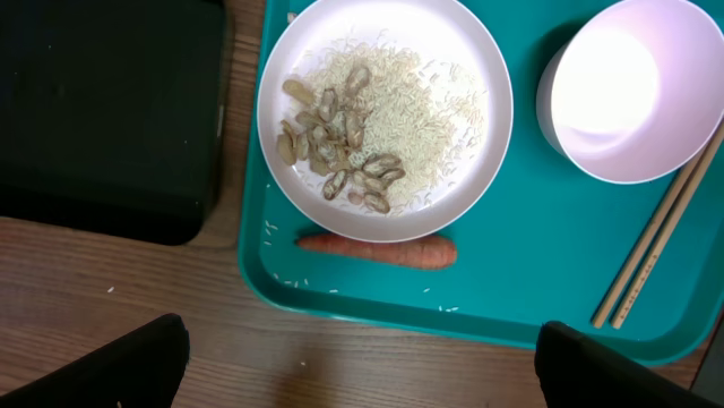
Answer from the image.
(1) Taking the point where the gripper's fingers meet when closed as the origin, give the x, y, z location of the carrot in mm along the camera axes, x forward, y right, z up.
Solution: [193, 52, -5]
